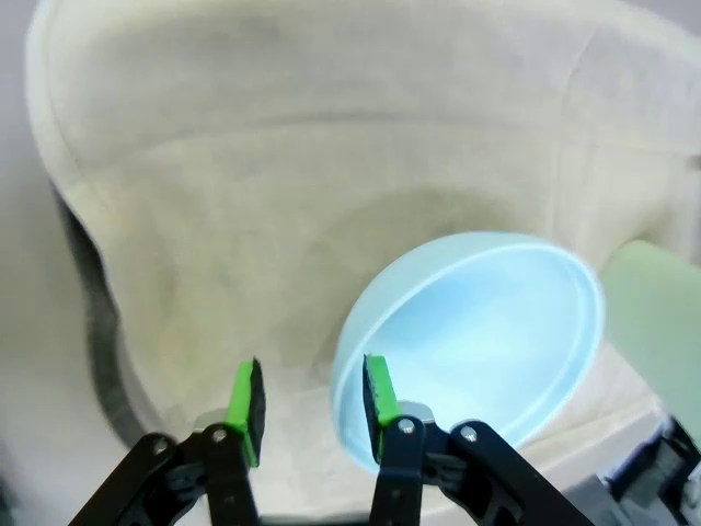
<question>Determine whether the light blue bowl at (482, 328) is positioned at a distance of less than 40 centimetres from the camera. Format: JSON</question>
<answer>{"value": true}</answer>
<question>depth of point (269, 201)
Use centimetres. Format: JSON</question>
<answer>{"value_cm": 13.7}</answer>
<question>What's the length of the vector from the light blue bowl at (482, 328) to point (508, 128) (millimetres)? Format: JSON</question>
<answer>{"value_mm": 87}</answer>
